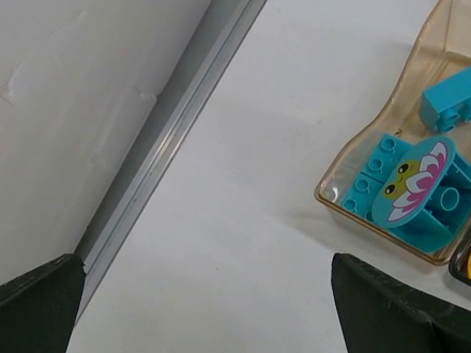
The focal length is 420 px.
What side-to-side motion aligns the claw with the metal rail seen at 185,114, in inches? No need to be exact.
Left 1 inch
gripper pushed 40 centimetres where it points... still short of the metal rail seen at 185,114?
No
